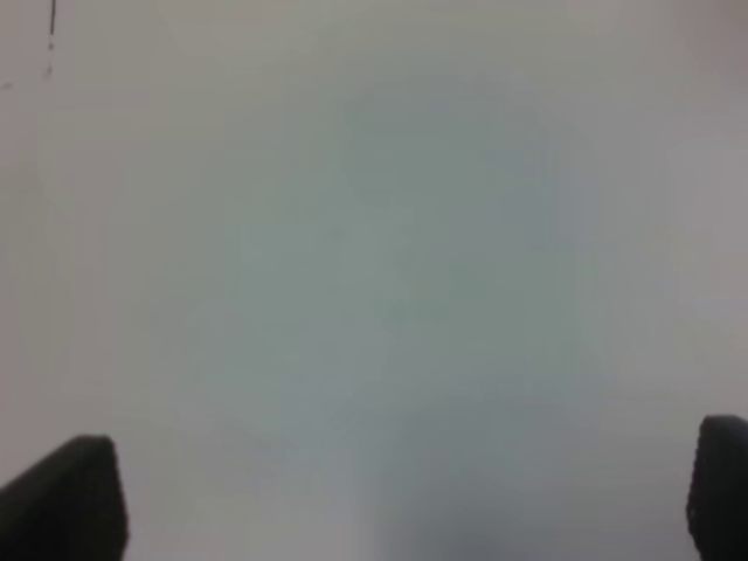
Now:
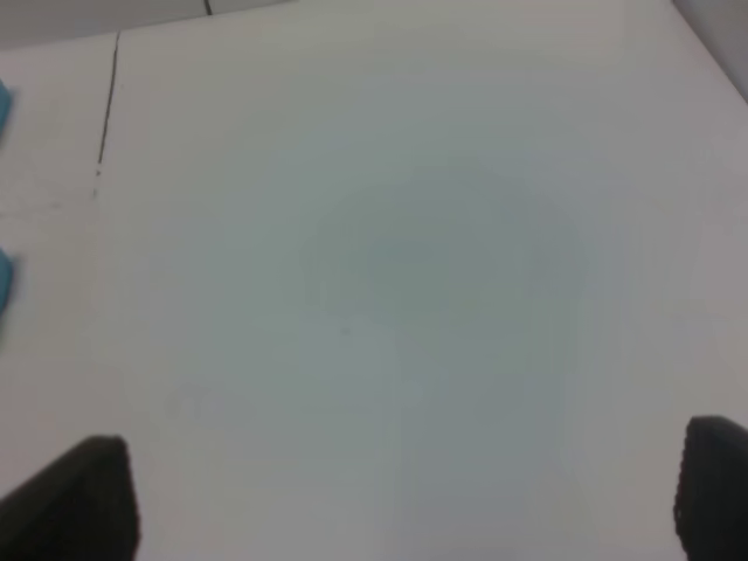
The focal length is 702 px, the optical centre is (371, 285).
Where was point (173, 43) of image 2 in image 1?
out of view
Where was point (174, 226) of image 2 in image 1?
[142, 111]
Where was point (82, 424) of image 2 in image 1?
[57, 336]
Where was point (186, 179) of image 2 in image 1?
[151, 54]
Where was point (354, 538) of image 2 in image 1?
[350, 453]
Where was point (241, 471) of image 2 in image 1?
[229, 385]
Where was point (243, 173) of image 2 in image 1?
[216, 47]
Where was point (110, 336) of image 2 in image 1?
[80, 238]
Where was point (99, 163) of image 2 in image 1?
[52, 33]
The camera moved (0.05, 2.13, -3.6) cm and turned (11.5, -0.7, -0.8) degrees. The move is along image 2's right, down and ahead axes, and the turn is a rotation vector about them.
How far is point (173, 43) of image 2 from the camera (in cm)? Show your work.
Match in image 1: out of view, so can't triangulate
Depth by eye ≈ 65.0 cm
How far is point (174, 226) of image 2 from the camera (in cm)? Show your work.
Match in image 1: (142, 111)
Lens distortion: small
Without the rotation = (142, 111) rotated by (-11.5, 0.7, 0.8) degrees = (159, 253)
Shift in y = 253 - 226 = 27 px
Pixels from centre = 253 - 285 = -32 px
Depth = (focal length * move down - pixels from centre * move ahead) / shift = (702 * 2.13 - (-32) * (-3.6)) / 27 = (1495.26 - 115.2) / 27 = 1380.06 / 27 = 51.1 cm
